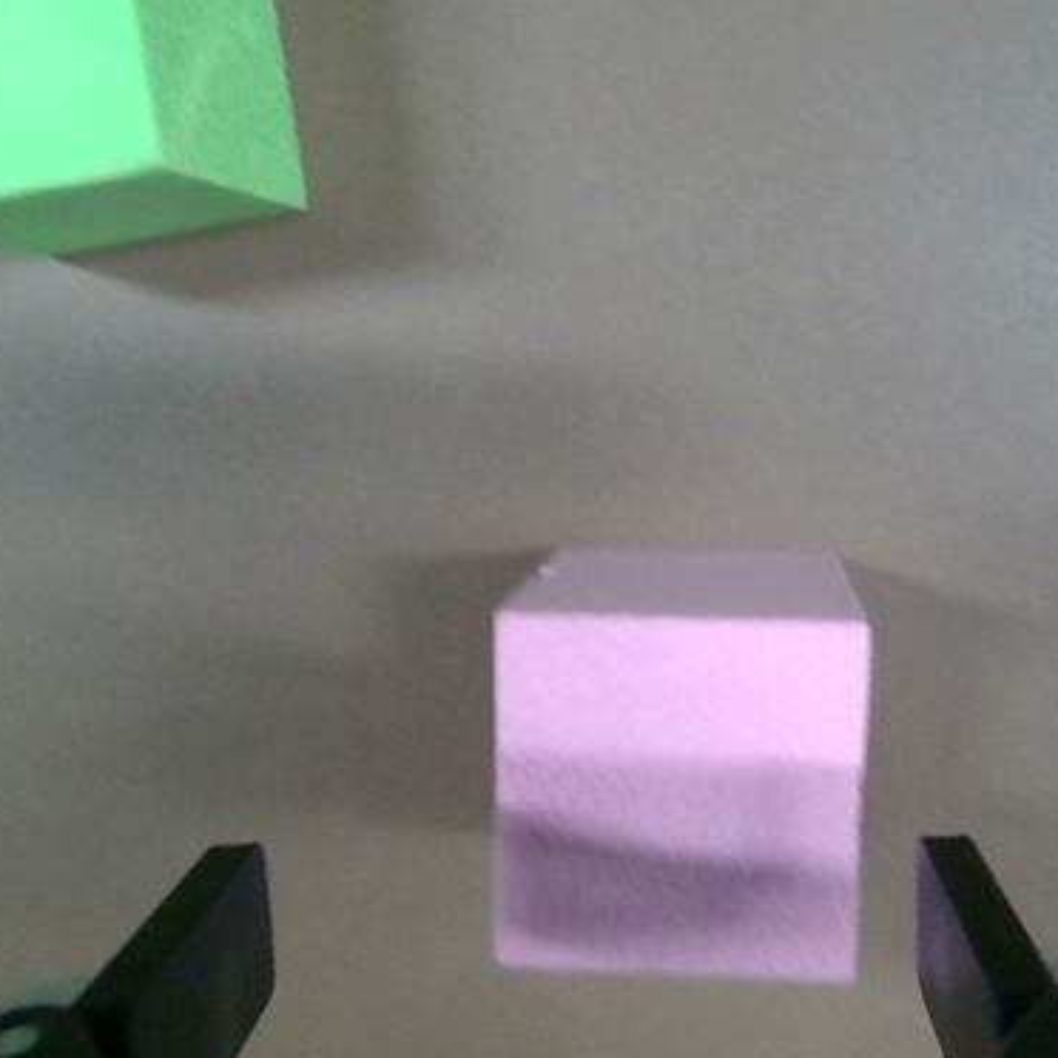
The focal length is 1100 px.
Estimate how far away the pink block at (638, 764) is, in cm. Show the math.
Physical span ≈ 5.3 cm
Edge pixels: (496, 762), (863, 769)
Span in the image = √((863 − 496)² + (769 − 762)²) = 367 px
Distance from the camera = focal length × physical span / span in the image = 1100 × 5.3 / 367 = 15.9 cm
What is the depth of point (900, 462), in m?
0.23
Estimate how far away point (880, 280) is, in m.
0.22
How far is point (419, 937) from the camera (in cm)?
24.5
